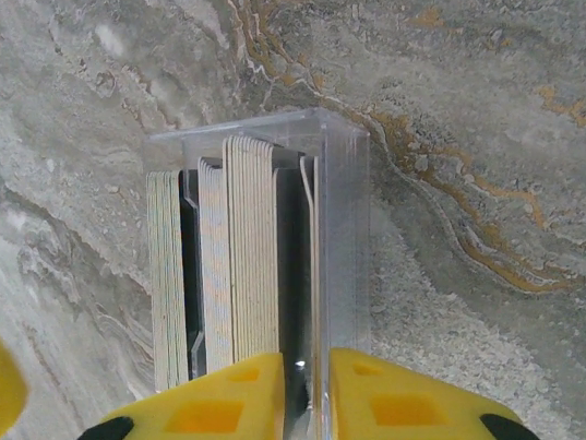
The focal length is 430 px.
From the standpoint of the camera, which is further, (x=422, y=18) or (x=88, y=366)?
(x=88, y=366)

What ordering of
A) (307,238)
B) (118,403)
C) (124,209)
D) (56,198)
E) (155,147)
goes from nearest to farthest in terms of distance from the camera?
(307,238) < (155,147) < (124,209) < (118,403) < (56,198)

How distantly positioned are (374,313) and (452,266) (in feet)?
0.122

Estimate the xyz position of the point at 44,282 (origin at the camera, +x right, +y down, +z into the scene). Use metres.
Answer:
(-0.198, 0.050, 0.343)

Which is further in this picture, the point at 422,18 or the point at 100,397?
the point at 100,397

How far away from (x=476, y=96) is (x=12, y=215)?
379 millimetres

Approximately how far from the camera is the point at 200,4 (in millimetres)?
207

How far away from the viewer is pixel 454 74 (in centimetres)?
14.0

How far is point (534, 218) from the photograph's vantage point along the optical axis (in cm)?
13.1

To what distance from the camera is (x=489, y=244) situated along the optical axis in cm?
14.0

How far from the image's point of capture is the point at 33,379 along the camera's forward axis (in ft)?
1.234

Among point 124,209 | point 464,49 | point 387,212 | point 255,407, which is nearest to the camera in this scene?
point 255,407

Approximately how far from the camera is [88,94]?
0.275 metres

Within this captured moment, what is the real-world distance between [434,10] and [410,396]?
0.126 metres

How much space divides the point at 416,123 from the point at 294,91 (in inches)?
2.22

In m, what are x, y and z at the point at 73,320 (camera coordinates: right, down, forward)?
(-0.163, 0.074, 0.319)

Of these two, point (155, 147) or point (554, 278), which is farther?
point (155, 147)

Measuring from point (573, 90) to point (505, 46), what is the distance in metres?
0.024

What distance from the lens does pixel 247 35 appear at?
0.629ft

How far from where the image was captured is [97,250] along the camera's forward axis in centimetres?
28.9

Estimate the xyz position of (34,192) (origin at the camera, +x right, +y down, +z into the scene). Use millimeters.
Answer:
(-204, -22, 337)

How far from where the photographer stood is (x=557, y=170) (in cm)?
12.6

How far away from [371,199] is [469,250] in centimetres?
4.1
